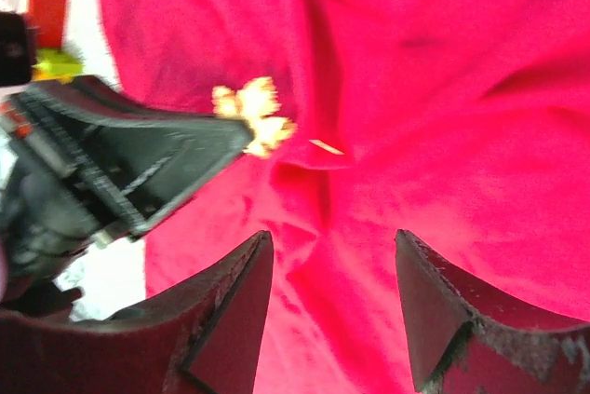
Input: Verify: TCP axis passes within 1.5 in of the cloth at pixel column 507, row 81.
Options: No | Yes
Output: No
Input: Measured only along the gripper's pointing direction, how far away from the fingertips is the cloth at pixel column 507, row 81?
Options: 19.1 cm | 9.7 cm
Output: 9.7 cm
